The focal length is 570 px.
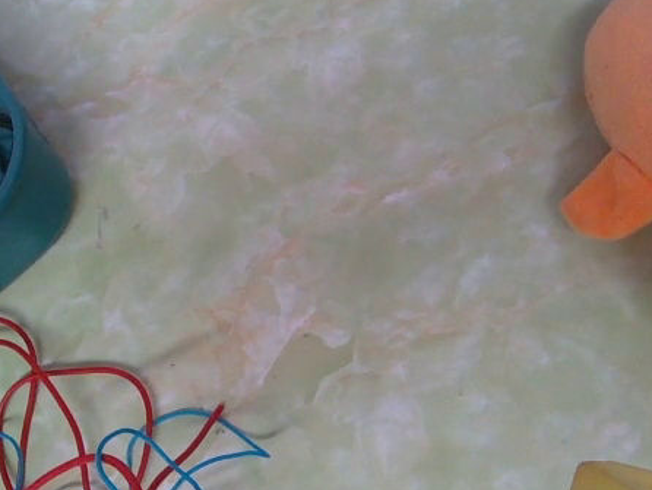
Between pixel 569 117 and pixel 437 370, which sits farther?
pixel 569 117

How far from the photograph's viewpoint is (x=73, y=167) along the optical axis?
1.087ft

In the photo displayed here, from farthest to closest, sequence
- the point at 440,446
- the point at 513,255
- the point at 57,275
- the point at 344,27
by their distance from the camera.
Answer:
the point at 344,27 > the point at 57,275 > the point at 513,255 > the point at 440,446

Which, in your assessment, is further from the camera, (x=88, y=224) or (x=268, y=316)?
(x=88, y=224)

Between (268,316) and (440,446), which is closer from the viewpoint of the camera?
(440,446)

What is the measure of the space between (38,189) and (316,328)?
0.515ft

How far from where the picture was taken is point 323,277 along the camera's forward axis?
0.28m

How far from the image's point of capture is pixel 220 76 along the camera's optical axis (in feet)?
1.10

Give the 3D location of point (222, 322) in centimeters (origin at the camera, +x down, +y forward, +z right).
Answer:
(3.9, 28.4, -5.2)

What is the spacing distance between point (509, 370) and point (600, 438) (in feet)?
0.14

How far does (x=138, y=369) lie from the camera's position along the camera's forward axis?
11.12 inches

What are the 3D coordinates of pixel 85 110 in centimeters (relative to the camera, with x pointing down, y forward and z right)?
(-8.3, 34.4, -14.9)

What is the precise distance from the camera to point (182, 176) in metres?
0.32

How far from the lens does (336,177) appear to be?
0.988ft

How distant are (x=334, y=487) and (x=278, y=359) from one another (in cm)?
6.4

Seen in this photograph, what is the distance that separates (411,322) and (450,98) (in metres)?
0.12

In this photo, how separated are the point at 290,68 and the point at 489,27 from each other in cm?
10.9

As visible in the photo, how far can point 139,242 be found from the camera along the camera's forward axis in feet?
1.01

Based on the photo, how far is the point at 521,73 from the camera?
0.30 m

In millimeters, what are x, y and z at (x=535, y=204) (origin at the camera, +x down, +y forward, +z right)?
(-19, 280, 98)

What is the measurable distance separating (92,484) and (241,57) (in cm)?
24.8

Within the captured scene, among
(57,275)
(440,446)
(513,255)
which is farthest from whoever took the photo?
(57,275)

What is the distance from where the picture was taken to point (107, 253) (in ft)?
1.01
